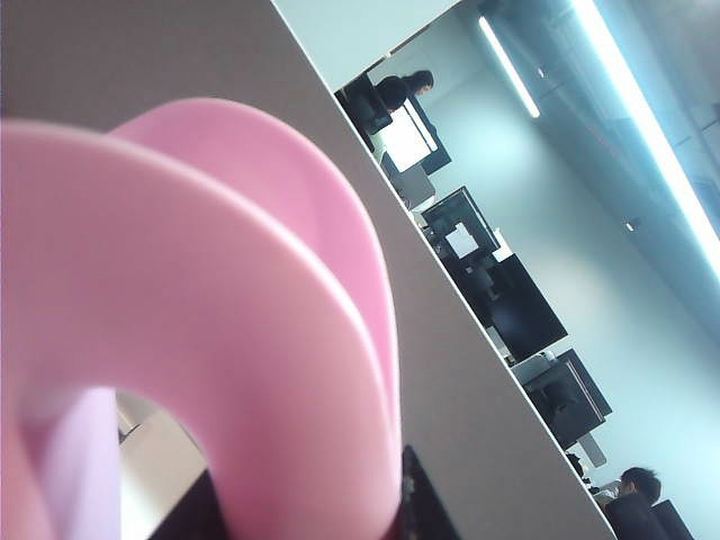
> What distance separates the spot at 422,295 from the camera in meters? No need to be exact. Digits only.
0.5
> What depth does the camera see the spot at 349,50 at in meters? No need to be exact. Digits only.
2.1
> I'd like to know the distance between the handle seen at 226,316 and the spot at 349,50. In meters, please. No need to be exact. Digits only.
2.2
> Give the depth of the spot at 608,109 relative to the camera. In meters, please. No need to be exact. Digits only.
4.4
> is the handle seen at 226,316 behind the spot at 554,79 depth-wise
(yes/no)
No.
